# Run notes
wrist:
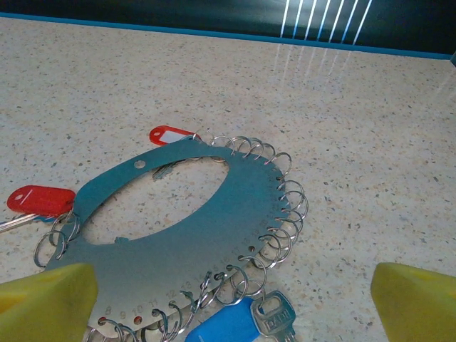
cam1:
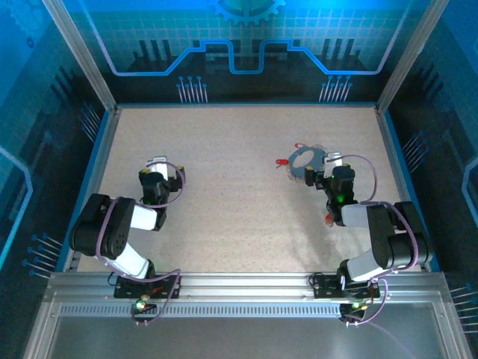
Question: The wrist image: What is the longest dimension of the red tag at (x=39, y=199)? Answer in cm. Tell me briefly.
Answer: About 4.7cm.

